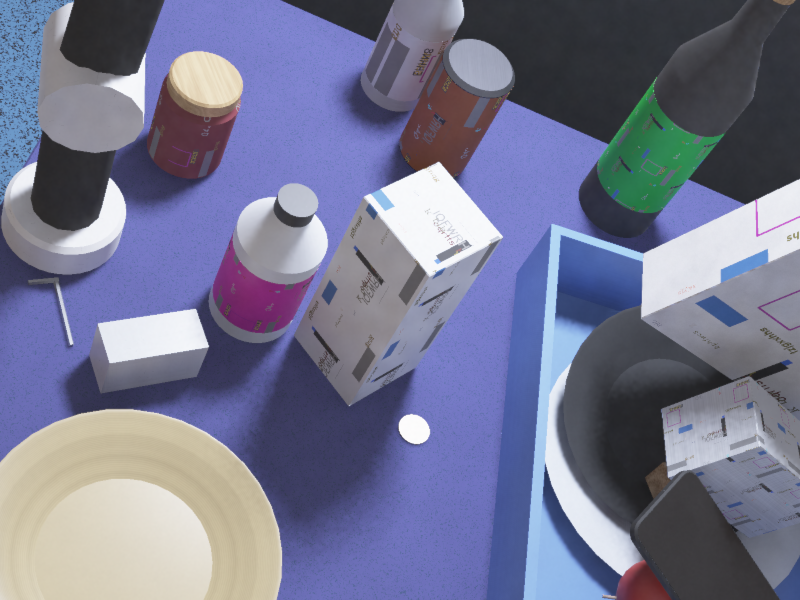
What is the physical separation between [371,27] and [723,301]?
2.051ft

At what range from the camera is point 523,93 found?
146.8cm

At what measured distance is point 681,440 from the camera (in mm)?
987

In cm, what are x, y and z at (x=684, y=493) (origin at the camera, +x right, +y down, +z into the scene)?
(20.6, 14.0, 95.0)

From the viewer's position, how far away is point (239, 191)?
3.641 ft

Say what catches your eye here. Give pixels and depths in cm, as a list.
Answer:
- box [739, 453]: 94.6 cm
- can [457, 106]: 111.0 cm

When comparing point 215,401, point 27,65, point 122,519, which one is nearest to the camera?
point 122,519

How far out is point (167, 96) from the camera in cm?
103.8

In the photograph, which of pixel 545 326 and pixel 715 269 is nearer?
pixel 715 269

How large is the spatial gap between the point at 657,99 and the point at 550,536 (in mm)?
381

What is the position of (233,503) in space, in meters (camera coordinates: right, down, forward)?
(-0.119, 0.145, 0.935)

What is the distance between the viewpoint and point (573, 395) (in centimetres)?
106.2

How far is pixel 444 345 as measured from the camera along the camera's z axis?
1092mm

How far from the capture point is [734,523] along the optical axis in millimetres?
1032

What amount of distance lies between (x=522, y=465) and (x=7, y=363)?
1.271 feet

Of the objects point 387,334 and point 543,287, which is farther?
point 543,287

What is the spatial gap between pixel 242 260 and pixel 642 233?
0.445 meters

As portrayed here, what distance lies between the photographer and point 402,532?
3.228ft
